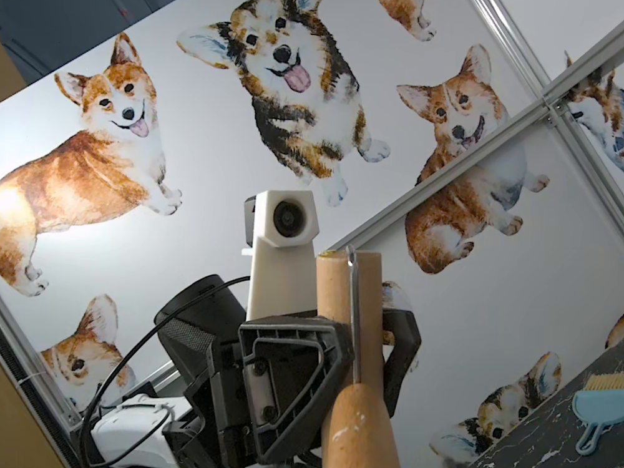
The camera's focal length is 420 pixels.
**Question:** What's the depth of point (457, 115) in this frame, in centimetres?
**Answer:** Its depth is about 81.6 cm.

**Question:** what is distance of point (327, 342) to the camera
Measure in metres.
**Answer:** 0.185 m from the camera.

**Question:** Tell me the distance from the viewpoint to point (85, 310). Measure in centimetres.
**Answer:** I'd estimate 80.0 cm.

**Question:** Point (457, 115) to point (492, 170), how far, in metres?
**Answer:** Just about 0.125 m.

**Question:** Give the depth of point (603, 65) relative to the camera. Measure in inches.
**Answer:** Around 26.2 in.

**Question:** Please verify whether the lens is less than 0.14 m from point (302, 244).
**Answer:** No

